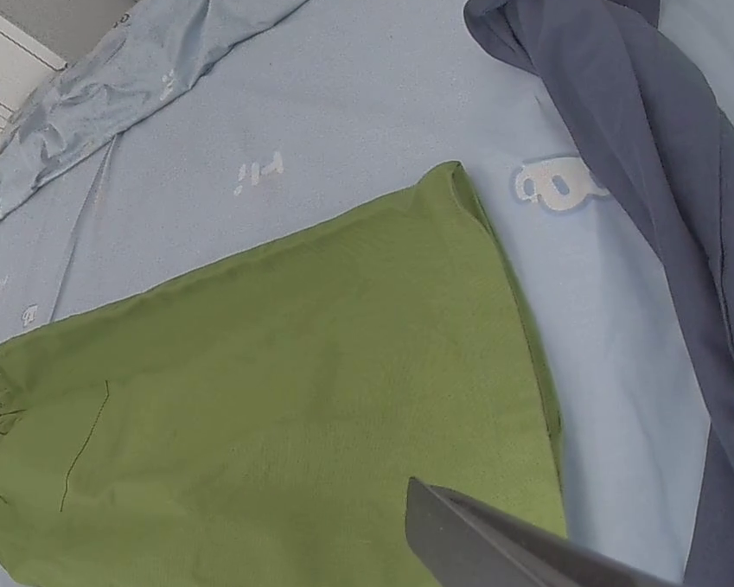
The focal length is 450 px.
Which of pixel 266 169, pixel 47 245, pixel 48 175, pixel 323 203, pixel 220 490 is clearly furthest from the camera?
pixel 48 175

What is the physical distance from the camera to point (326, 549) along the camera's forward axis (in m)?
0.182

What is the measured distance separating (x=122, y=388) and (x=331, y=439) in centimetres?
18.9

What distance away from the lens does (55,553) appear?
223 millimetres

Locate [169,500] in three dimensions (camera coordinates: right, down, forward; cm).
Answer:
(-9.7, 11.2, 21.0)

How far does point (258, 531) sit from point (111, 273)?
338mm

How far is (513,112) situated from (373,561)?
0.240 metres

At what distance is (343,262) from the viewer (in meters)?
0.264

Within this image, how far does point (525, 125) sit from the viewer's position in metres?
0.254

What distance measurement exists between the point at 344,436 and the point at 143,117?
0.533m

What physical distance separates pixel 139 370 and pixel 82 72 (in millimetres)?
717

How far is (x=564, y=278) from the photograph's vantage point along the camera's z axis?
213 mm

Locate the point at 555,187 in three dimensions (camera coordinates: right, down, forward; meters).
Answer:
(0.097, -0.051, 0.231)

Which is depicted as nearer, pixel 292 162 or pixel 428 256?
pixel 428 256

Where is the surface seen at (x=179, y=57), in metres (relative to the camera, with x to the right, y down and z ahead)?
(-0.216, -0.301, 0.487)

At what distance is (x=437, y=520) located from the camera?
89 mm

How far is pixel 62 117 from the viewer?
0.616 metres

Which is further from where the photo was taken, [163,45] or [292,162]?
[163,45]

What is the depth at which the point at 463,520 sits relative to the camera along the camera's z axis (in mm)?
81

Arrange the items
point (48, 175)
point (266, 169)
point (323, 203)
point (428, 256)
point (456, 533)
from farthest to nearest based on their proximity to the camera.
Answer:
1. point (48, 175)
2. point (266, 169)
3. point (323, 203)
4. point (428, 256)
5. point (456, 533)

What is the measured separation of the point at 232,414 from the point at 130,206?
32.3 cm

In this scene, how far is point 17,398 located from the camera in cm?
36.2

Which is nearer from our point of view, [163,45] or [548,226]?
[548,226]
